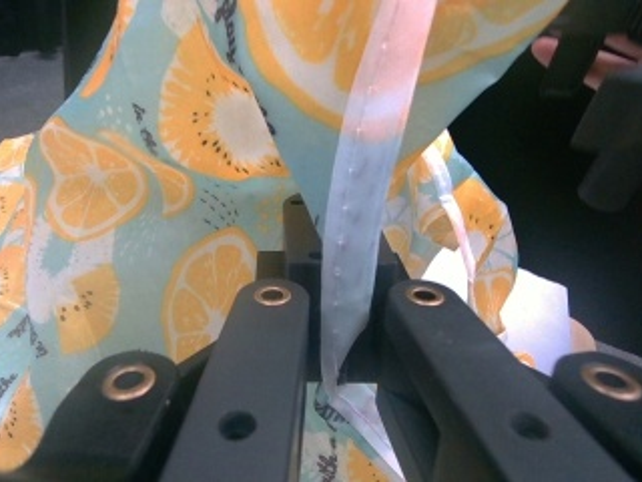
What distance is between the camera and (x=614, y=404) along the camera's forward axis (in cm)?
5.8

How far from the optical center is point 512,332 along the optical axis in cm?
38.4

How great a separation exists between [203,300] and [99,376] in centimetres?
9.8

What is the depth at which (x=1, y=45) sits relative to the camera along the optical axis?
1950 millimetres

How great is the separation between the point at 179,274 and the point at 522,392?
0.127 metres

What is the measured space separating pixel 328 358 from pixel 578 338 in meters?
0.409

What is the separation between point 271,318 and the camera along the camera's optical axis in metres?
0.072

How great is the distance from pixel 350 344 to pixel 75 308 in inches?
4.88

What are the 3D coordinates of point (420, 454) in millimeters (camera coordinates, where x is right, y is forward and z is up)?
(17, 75, -37)

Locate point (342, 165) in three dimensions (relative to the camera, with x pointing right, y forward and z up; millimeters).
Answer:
(4, 80, 14)

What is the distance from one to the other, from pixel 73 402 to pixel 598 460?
6.2 centimetres

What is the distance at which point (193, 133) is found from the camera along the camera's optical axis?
14.2 centimetres

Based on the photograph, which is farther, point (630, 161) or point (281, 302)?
point (630, 161)

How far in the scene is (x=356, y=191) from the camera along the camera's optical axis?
8.0 centimetres

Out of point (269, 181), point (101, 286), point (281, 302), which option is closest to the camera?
point (281, 302)

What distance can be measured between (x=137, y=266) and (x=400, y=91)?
12.3 centimetres

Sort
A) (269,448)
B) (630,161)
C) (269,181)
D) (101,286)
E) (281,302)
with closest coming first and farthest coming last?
(269,448), (281,302), (269,181), (101,286), (630,161)

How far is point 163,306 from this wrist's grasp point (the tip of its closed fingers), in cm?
8.1

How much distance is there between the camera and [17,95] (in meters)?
1.793

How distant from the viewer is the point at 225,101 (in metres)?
0.132

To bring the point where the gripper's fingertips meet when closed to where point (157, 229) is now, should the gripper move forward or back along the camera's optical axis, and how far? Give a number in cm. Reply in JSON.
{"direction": "forward", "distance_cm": 5.0}

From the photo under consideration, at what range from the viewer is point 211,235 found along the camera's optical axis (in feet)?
0.498

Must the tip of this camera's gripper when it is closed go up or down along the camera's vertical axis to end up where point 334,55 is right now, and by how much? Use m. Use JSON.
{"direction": "up", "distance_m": 0.030}

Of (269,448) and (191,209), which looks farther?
(191,209)

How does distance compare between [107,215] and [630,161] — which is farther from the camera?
[630,161]

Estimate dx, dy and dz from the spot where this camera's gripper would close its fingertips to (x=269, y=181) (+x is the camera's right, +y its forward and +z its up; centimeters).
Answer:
(-1.4, 2.6, 1.4)

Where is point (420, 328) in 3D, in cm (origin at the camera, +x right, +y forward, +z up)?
(1.6, 7.3, -1.4)
